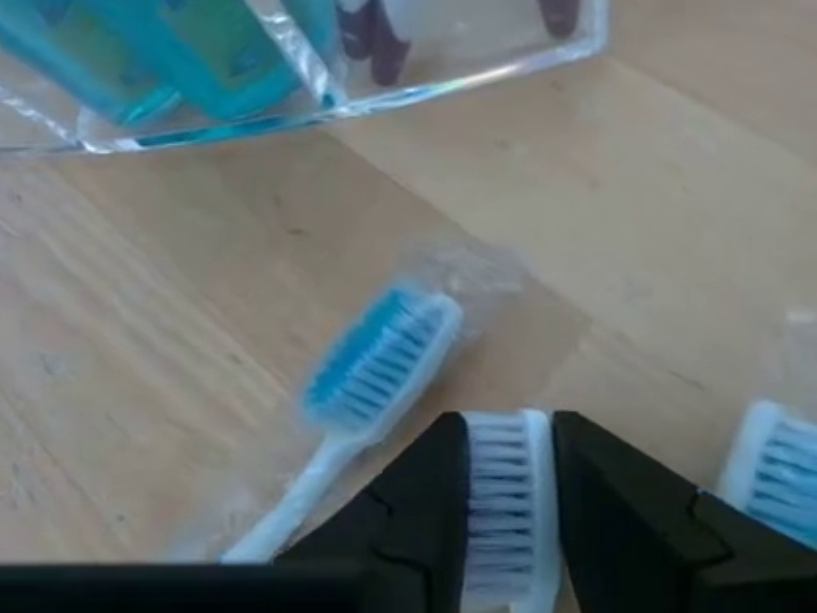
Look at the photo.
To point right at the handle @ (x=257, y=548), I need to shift 1.8 inches left and 0.8 inches down.
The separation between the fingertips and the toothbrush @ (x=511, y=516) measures 0.7 inches.
